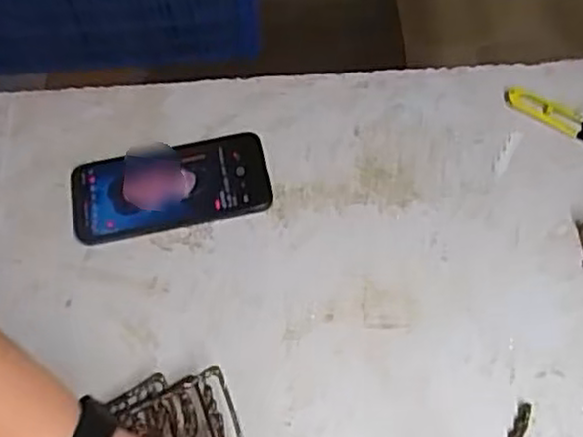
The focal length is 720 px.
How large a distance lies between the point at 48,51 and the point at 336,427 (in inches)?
55.87

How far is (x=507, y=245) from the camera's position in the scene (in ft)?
1.937

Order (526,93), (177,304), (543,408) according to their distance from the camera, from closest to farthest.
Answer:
(543,408), (177,304), (526,93)

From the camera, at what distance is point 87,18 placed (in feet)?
5.187

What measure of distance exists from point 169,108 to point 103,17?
101.7cm

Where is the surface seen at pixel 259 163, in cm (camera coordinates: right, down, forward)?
(-2.8, -4.8, 62.4)

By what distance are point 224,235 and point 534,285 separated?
255 mm

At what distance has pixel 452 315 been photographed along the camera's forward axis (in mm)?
566

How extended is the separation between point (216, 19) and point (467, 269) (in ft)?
3.900

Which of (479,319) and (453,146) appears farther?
(453,146)

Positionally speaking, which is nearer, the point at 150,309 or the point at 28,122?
the point at 150,309

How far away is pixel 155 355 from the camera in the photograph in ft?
1.848

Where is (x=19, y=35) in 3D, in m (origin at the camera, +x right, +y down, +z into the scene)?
(-0.620, -0.417, 1.625)

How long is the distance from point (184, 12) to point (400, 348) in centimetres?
122.6

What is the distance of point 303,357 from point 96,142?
0.894 feet

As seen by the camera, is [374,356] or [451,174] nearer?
[374,356]

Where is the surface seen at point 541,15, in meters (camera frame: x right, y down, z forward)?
(0.626, -0.508, 1.770)

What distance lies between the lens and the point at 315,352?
55.8 cm

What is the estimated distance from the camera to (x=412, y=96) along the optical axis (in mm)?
661

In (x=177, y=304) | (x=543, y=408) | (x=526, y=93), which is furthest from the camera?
(x=526, y=93)

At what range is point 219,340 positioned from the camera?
56.3cm

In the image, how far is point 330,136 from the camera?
649mm

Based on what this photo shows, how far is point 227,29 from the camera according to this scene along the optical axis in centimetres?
164.2
